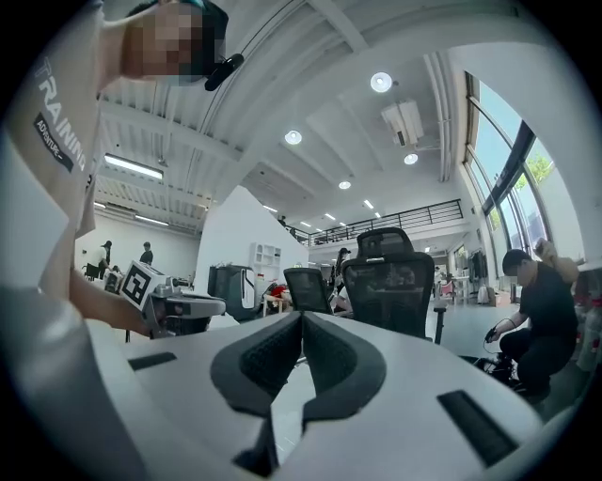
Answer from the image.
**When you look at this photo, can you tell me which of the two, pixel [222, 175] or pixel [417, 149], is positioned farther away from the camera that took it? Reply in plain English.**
Of pixel [222, 175] and pixel [417, 149], the one farther from the camera is pixel [417, 149].

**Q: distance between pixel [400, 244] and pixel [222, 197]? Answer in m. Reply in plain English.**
The Euclidean distance from pixel [400, 244] to pixel [222, 197] measures 2.95 meters.

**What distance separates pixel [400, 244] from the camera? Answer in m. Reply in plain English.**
The depth of pixel [400, 244] is 0.63 meters.

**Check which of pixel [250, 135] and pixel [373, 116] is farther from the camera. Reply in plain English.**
Given pixel [250, 135] and pixel [373, 116], the farther one from the lens is pixel [373, 116].

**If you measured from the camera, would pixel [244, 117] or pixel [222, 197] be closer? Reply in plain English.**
Measured from the camera, the closer of pixel [244, 117] and pixel [222, 197] is pixel [244, 117].

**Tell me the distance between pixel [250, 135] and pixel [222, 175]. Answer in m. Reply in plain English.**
The distance of pixel [250, 135] from pixel [222, 175] is about 1.07 meters.

